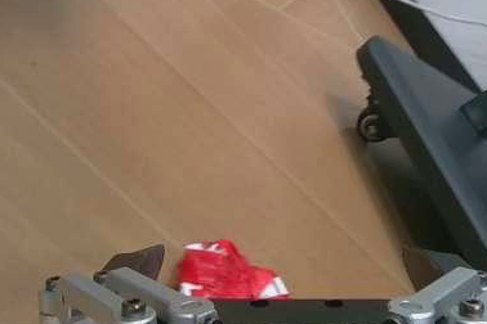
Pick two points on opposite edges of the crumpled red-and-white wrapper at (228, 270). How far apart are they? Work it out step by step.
Physical span ≈ 5.4 cm
Opposite edges: (178, 270), (272, 270)
Span in the image = 272 - 178 = 94 px
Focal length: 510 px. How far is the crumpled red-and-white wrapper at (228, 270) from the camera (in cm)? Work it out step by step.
Depth = focal length * physical span / span in the image = 510 * 5.4 / 94 = 29.3 cm
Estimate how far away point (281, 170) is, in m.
0.41
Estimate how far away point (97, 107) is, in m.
0.32
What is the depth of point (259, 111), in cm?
44.8
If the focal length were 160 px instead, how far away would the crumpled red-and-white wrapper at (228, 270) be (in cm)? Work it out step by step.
Depth = focal length * physical span / span in the image = 160 * 5.4 / 94 = 9.2 cm
